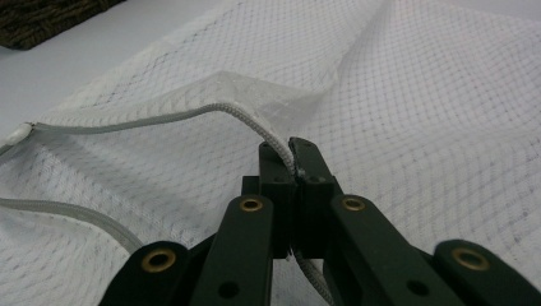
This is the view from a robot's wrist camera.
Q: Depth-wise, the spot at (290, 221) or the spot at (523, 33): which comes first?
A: the spot at (290, 221)
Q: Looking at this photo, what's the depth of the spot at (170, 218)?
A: about 11.8 centimeters
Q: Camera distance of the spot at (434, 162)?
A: about 14.7 centimeters
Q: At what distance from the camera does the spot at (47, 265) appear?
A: about 10.0 centimeters
